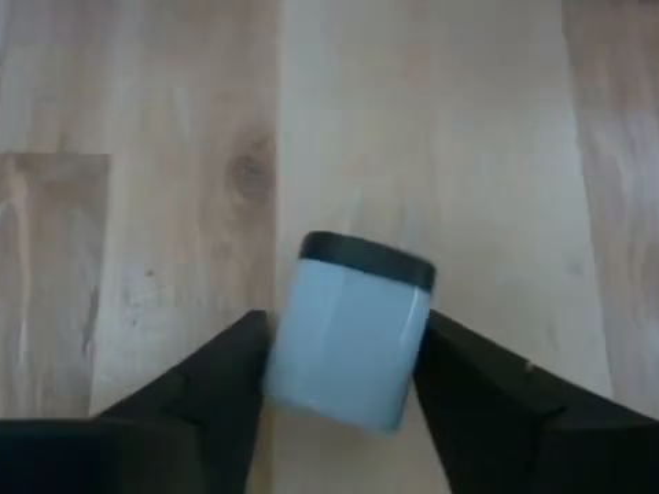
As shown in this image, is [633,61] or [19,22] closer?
[19,22]

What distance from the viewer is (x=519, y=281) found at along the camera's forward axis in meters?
0.124

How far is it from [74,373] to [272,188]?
0.219 feet

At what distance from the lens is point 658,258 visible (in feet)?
0.434

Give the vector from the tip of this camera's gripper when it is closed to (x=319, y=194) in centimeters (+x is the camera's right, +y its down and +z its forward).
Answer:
(-0.6, -3.4, 1.1)

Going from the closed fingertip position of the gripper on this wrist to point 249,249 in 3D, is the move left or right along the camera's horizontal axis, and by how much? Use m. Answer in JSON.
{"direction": "left", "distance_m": 0.024}

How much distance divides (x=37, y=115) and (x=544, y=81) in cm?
14.6

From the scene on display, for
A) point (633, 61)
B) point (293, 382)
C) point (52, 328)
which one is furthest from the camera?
point (633, 61)

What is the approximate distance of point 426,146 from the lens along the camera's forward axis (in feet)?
0.423

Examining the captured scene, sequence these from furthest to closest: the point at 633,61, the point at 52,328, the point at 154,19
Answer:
the point at 633,61 → the point at 154,19 → the point at 52,328

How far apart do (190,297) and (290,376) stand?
0.040 meters

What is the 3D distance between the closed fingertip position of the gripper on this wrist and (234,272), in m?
0.031

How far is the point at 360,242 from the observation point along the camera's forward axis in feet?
0.285

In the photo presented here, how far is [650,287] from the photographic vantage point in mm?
130

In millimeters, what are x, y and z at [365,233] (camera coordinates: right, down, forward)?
(10, -3, 120)

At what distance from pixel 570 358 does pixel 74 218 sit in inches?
5.30

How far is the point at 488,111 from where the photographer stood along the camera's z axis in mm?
135

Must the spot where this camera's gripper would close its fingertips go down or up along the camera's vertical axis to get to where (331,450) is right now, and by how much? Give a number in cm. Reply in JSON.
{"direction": "down", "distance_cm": 2.9}

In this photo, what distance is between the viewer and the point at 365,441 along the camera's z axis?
0.109 metres

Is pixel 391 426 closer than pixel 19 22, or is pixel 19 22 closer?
pixel 391 426

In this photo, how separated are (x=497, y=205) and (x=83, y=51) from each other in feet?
0.406

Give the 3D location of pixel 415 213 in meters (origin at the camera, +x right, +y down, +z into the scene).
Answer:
(0.023, -0.009, 0.124)

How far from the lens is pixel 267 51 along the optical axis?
128mm

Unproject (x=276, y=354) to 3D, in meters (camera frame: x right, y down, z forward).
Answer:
(-0.010, 0.021, 0.085)

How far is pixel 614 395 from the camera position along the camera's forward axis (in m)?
0.121
